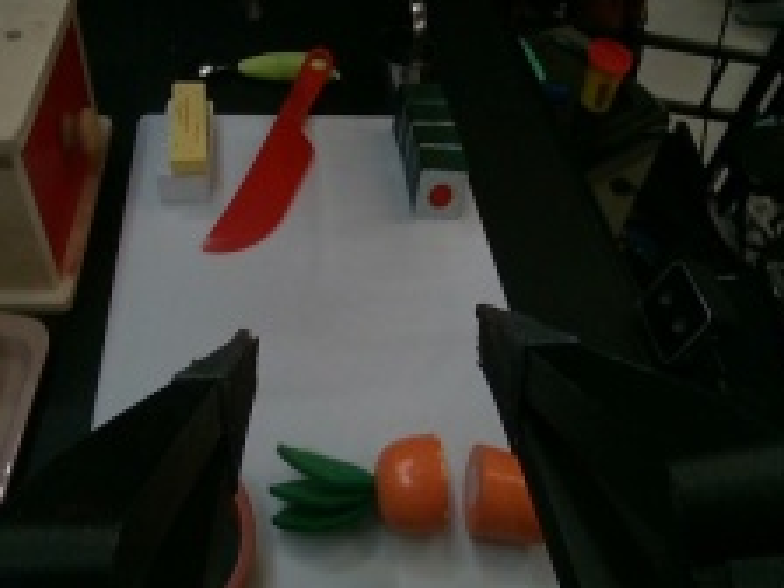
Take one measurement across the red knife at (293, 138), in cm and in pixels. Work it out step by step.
True span ≈ 17.8 cm
Edges: (233, 249), (332, 68)
Span in the image = √((332 − 233)² + (249 − 68)²) = 206 px
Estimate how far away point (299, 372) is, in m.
0.35
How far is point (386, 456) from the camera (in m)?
0.29
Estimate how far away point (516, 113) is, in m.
0.53
